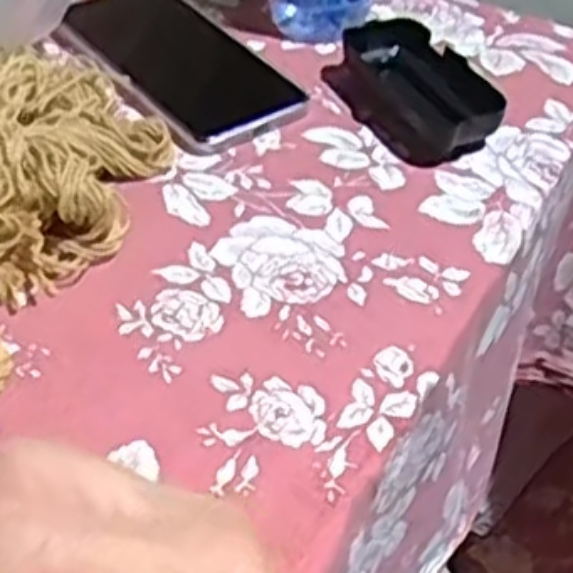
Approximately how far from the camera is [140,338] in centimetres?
46.0

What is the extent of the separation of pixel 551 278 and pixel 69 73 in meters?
0.37

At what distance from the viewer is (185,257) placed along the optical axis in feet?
1.64

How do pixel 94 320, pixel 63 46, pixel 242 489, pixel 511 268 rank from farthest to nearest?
pixel 63 46
pixel 511 268
pixel 94 320
pixel 242 489

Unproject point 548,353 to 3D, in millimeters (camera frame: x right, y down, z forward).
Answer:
(203, 52, 781)

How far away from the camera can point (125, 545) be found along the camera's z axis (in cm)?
20.3

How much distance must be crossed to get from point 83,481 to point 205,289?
0.862ft

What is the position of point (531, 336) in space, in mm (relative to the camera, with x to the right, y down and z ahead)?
(187, 38, 772)

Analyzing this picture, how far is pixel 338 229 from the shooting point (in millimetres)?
520

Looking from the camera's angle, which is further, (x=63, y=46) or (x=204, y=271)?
(x=63, y=46)

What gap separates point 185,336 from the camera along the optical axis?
0.46 meters

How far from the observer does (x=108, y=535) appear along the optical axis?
0.20 m

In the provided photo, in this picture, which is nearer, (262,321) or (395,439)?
(395,439)

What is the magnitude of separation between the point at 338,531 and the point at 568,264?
1.338ft

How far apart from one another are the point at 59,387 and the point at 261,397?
87 millimetres

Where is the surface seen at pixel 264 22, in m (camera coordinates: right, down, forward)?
(-0.013, -0.165, 0.667)

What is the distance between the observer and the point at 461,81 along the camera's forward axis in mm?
589

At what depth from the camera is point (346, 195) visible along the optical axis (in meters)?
0.54

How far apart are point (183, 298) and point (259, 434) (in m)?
0.09

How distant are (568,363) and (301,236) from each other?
0.35 meters

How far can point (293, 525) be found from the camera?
386mm

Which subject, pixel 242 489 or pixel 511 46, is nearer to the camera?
pixel 242 489

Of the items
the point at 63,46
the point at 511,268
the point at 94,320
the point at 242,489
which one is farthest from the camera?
the point at 63,46
